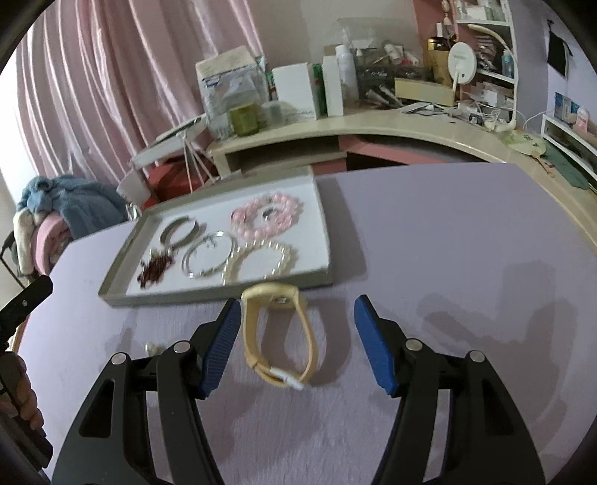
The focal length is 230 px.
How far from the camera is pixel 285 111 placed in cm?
61.9

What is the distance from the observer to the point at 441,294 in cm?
16.7

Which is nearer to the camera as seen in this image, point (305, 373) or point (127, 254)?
point (305, 373)

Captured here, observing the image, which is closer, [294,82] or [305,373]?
[305,373]

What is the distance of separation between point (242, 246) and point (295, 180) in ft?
0.44

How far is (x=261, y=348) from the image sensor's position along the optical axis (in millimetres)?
168

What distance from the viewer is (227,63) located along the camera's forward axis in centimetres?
57.3

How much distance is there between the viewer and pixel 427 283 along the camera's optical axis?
0.18 metres

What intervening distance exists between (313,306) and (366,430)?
11.0cm

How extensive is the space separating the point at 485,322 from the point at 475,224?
0.13 m

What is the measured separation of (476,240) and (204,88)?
81.4cm

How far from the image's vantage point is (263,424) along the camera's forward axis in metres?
0.12

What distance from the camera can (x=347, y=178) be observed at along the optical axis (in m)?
0.32

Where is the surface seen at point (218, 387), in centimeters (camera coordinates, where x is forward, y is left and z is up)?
(14.7, 6.3, -11.4)

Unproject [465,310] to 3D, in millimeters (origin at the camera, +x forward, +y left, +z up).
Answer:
(150, -140, -57)

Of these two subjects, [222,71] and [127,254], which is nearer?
[127,254]

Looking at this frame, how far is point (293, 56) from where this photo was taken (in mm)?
722

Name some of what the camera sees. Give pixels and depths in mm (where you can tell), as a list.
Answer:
- lilac tabletop (448, 261): 188 mm
- pale yellow watch band (278, 332)
- dark red bead strand (155, 271)
- shallow grey tray (123, 278): 257 mm
